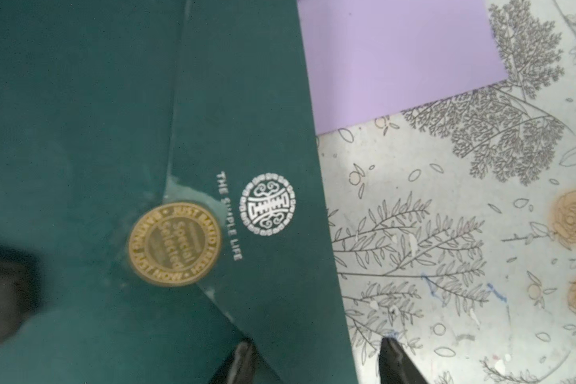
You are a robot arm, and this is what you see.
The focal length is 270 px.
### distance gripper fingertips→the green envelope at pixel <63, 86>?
4.3 inches

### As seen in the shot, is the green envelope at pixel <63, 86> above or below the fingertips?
above

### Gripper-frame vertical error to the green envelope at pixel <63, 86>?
up 3.2 inches

